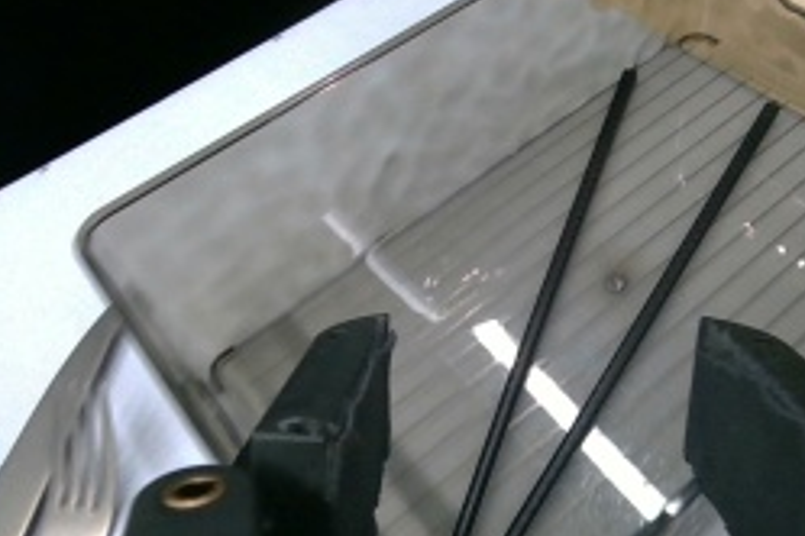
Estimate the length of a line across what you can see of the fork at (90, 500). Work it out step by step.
Actual span ≈ 2.1 cm
Edges: (51, 491), (114, 506)
Span in pixels = √((114 - 51)² + (506 - 491)²) = 65 px
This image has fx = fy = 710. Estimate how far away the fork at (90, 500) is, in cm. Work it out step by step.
Distance = focal length · actual span / span in pixels = 710 · 2.1 / 65 = 22.9 cm
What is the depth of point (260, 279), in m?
0.238
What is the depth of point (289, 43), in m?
0.346
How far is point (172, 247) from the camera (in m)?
0.207
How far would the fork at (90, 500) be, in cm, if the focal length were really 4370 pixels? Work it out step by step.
Distance = focal length · actual span / span in pixels = 4370 · 2.1 / 65 = 141.2 cm
